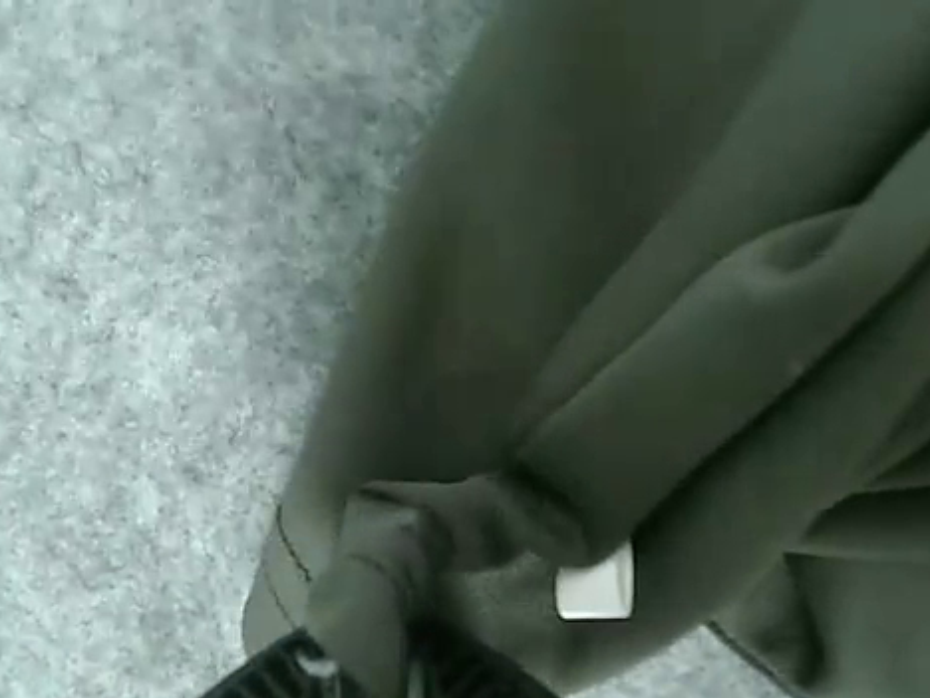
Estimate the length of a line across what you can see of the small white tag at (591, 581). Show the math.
Real size ~ 1.2 cm
Endpoints: (553, 581), (634, 581)
Apparent size = 634 - 553 = 81 px
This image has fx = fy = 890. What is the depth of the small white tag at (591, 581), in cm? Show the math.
Depth = focal length * real size / apparent size = 890 * 1.2 / 81 = 13.2 cm
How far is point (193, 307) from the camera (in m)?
0.154
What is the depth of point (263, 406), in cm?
15.7
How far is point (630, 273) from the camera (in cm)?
13.6
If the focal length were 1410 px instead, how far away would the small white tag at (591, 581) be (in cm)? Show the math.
Depth = focal length * real size / apparent size = 1410 * 1.2 / 81 = 20.9 cm
